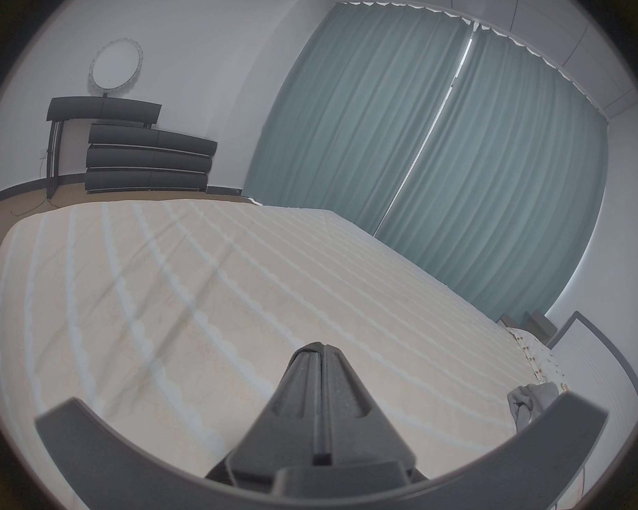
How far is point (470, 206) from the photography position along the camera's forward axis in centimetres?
102.5

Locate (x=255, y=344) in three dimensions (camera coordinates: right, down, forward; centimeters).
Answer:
(-7.9, 11.1, 20.0)

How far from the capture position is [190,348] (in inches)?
6.10

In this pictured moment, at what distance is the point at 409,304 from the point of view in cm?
48.7

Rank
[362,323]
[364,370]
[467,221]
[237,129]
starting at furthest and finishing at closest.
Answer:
1. [237,129]
2. [467,221]
3. [362,323]
4. [364,370]

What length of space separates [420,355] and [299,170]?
1.729 meters

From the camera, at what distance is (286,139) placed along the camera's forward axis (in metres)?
1.629

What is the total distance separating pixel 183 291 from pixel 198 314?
1.76 inches

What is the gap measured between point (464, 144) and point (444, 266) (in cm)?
94.6

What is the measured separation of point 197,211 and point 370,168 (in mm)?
1310

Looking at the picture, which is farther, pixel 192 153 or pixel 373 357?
pixel 192 153

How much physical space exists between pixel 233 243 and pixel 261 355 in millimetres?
258

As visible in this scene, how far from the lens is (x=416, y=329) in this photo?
14.95 inches

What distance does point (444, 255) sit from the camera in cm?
118.7

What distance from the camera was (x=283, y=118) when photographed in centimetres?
159.6

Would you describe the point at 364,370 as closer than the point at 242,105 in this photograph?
Yes

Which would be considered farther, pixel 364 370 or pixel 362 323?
pixel 362 323

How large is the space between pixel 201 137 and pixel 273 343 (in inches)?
85.19

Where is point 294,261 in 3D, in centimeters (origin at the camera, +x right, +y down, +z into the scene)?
(-5.8, 1.6, 41.5)

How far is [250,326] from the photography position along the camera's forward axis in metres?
0.220

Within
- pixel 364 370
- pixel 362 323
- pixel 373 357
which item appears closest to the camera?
pixel 364 370

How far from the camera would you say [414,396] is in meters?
0.209

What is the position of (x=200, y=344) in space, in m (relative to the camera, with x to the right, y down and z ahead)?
(-0.134, 0.101, 0.164)
